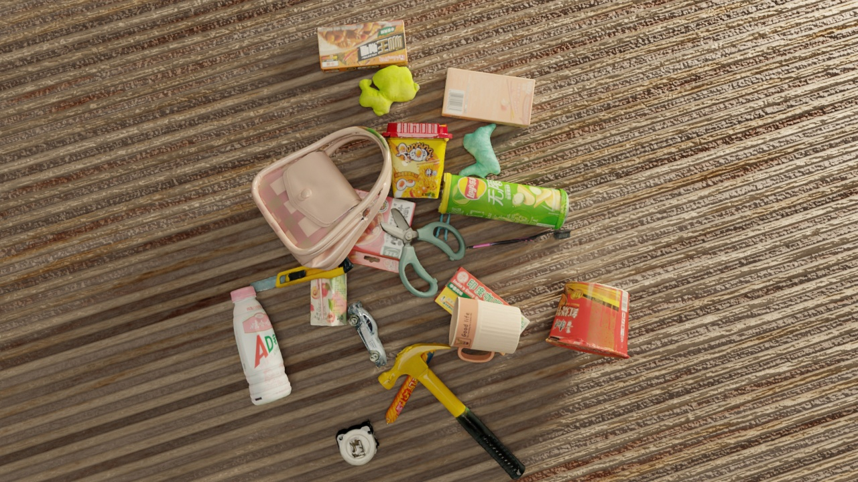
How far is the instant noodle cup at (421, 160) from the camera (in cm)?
104.9
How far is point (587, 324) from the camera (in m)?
0.986
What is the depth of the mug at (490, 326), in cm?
103.1
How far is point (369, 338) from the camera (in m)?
1.042
